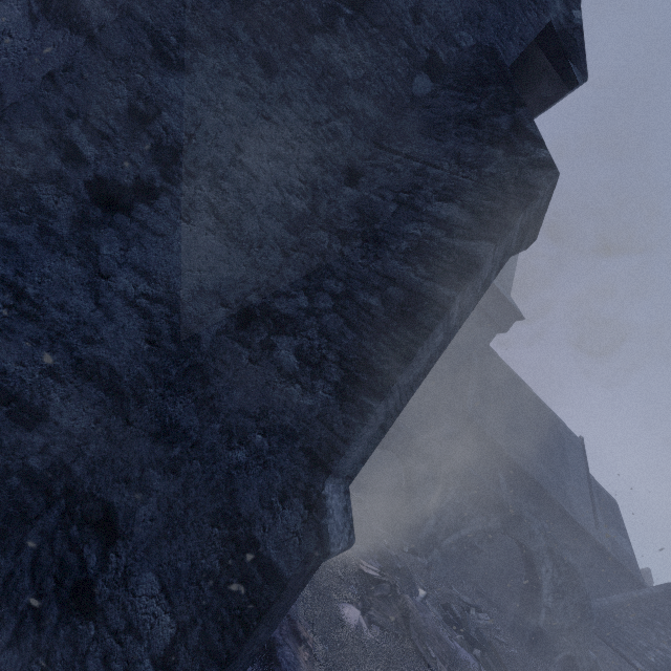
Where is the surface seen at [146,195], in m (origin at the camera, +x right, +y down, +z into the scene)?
(-1.43, -1.06, 2.53)

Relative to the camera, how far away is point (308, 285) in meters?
2.55

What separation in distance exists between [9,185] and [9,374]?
4.30ft

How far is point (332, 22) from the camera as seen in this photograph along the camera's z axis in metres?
2.89

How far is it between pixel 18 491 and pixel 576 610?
21385 millimetres

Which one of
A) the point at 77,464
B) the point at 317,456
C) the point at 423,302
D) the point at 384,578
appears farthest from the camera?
the point at 384,578

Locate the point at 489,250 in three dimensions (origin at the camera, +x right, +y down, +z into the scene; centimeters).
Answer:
(103, -58, 226)

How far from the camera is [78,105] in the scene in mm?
2418

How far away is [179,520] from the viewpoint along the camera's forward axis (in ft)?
6.70

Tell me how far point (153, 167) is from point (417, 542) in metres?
15.5

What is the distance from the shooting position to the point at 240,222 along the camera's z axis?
2.70m

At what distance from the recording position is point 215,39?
8.69 feet

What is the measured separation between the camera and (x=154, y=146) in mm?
2545

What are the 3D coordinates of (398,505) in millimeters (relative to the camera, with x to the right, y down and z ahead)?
(2628, 7058, 13898)

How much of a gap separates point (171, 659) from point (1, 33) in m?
3.66

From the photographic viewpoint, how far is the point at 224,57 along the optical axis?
2.67 meters

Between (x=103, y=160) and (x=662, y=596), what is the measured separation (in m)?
32.1

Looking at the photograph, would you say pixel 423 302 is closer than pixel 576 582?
Yes

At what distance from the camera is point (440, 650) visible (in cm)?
715

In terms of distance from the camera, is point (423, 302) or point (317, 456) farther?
point (423, 302)

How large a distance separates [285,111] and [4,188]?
6.90ft

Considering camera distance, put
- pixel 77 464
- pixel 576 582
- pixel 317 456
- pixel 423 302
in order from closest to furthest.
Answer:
pixel 317 456 → pixel 423 302 → pixel 77 464 → pixel 576 582
